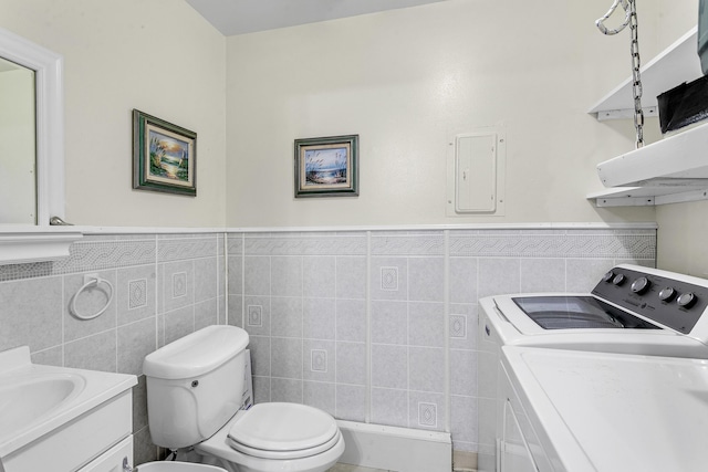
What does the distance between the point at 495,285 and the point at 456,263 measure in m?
0.21

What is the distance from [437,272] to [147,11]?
182 cm

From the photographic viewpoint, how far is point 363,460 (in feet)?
5.98

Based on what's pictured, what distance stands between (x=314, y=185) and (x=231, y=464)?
1362 mm

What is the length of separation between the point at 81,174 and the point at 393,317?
149cm

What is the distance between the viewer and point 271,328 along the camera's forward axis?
2014mm

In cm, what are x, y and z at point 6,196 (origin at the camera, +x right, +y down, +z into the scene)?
(-102, -12, 103)

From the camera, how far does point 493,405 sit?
1229 mm

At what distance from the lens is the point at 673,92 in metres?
0.91

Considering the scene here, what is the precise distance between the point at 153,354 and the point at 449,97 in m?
1.79

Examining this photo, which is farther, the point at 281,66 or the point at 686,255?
the point at 281,66

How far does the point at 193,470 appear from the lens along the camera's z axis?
1.29m

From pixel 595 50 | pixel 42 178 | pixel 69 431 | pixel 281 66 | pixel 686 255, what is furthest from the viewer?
pixel 281 66

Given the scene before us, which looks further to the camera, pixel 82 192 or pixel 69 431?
pixel 82 192

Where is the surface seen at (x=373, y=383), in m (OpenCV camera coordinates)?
(0.10, 0.79, 1.88)

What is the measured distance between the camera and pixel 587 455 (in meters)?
0.52

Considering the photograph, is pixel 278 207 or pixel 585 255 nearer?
pixel 585 255

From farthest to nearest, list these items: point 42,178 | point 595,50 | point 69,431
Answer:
point 595,50 → point 42,178 → point 69,431

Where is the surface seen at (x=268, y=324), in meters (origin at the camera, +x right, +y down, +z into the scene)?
(-0.49, 0.51, 2.02)

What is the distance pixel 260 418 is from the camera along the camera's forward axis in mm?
1562

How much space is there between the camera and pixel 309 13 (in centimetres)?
189

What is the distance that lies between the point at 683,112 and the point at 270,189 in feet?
5.73

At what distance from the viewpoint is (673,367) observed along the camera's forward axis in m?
0.86
